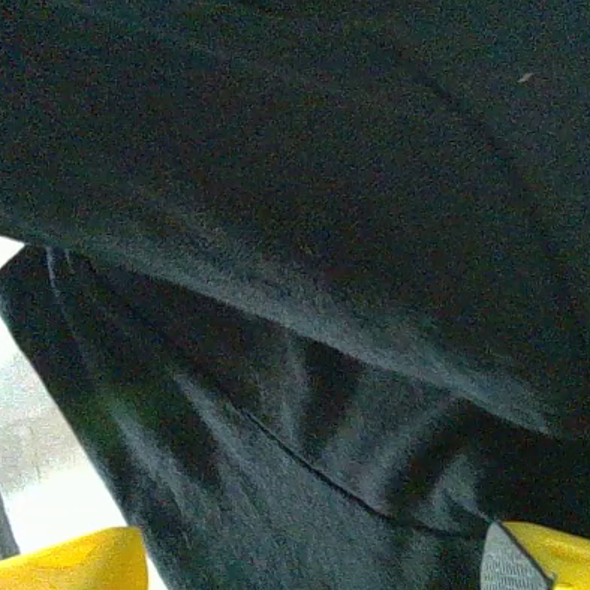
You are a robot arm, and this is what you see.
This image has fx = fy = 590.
<question>How far ahead of the fingertips, along the gripper's axis, is the black cloth at (497, 193) in millimetres? A rough figure will do.</question>
<answer>~52 mm.</answer>
<question>How far is the black cloth at (497, 193) displaced sideways from the gripper fingers in millimetres? A rough figure will do.</question>
<answer>Right 37 mm.</answer>
<question>Up or down from the gripper's aim in the wrist cam: how far to the black cloth at (497, 193) in millimetres? A rough figure will do.</question>
<answer>Up 45 mm.</answer>
